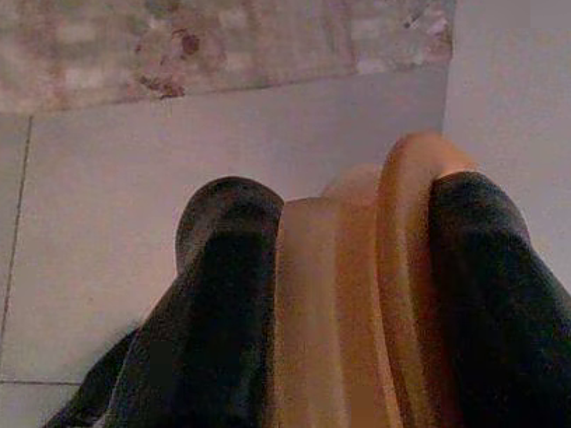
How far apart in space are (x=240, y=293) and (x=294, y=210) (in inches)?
0.89

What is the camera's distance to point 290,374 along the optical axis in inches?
2.79

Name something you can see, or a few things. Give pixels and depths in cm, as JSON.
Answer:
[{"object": "orange plastic tub", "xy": [363, 326], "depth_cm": 7.0}]

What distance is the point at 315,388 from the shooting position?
0.226 ft

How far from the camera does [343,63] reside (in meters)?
0.671

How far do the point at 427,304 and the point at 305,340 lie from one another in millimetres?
16

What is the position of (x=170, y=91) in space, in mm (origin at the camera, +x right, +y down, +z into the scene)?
(-129, -137, 638)

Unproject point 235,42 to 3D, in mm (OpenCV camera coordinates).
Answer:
(-57, -196, 646)

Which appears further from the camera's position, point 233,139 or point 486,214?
point 233,139

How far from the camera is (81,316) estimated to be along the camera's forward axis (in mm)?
634

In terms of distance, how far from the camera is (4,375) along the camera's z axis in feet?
2.038

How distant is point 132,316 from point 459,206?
1.993 feet

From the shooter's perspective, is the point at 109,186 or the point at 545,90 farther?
the point at 109,186

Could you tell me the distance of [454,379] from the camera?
0.068 meters

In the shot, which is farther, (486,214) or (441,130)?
(441,130)

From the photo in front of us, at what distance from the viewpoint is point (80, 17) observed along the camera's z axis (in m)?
0.614

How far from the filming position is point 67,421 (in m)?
0.610

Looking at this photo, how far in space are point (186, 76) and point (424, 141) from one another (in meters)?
0.575
